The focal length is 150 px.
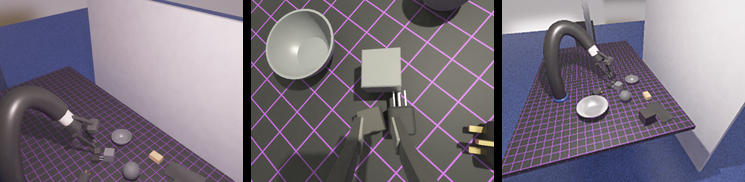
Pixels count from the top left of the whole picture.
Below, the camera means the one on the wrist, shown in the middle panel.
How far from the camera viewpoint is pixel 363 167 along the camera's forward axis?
18.1cm

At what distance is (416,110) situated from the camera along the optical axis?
0.180 metres

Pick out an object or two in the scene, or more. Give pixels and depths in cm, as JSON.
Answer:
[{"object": "plug", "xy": [404, 114], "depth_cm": 15.7}, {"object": "cube", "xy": [372, 119], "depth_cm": 16.0}, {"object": "bowl", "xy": [300, 44], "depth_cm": 21.8}, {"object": "block", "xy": [381, 70], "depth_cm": 15.1}]

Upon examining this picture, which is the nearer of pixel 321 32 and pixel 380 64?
pixel 380 64

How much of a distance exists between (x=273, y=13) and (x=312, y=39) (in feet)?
0.309

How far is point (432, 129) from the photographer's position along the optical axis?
0.569 ft

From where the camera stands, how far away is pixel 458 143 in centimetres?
16.7

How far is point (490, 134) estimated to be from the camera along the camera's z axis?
150 millimetres

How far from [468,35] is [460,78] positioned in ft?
0.184

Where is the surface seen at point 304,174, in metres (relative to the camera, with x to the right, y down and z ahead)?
(-0.090, 0.110, 0.192)

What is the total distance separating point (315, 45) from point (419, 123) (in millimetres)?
180

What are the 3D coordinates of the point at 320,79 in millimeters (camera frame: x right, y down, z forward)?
(-73, -17, 208)

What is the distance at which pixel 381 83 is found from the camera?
0.149 metres

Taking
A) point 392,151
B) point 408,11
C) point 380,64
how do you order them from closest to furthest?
point 380,64, point 392,151, point 408,11

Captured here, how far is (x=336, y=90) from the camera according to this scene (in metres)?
0.202

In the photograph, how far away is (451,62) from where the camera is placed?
0.181 meters

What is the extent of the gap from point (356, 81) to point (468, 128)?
0.143m

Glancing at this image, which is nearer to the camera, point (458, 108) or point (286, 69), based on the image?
point (458, 108)
